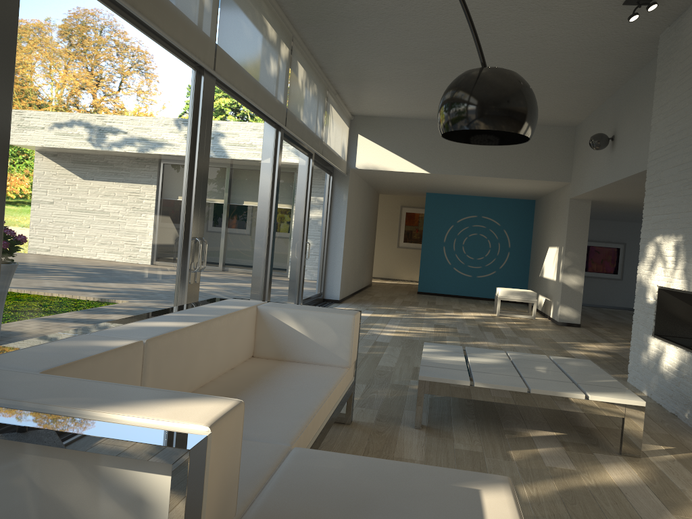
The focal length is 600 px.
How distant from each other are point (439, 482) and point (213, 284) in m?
3.12

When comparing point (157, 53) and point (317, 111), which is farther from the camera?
point (317, 111)

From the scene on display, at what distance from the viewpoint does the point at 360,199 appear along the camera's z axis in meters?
11.2

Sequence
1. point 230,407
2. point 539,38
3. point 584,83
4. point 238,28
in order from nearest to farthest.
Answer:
point 230,407 < point 238,28 < point 539,38 < point 584,83

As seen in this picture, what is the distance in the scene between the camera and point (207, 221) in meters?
4.30

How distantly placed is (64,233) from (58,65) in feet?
2.38

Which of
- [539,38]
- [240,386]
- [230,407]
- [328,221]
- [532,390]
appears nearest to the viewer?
[230,407]

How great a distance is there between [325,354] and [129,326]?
46.3 inches

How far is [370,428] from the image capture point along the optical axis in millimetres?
3354

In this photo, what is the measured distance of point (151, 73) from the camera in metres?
3.33

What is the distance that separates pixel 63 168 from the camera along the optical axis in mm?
2634

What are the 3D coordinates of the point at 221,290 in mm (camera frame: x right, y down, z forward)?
(-979, 307, 4705)

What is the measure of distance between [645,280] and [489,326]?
3438 millimetres

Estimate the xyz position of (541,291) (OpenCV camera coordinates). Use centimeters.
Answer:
(356, 72, 1091)

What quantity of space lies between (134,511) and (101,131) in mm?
2173

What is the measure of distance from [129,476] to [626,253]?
545 inches

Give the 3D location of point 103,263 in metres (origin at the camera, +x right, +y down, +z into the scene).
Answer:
(-1.22, 0.06, 3.01)

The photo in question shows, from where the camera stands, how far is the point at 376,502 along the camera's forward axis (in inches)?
61.2

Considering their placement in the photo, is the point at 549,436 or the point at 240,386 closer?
the point at 240,386

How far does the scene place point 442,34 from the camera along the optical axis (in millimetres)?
5652

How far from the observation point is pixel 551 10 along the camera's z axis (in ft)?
16.1

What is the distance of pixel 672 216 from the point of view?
4.59 meters

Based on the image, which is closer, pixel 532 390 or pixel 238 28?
pixel 532 390
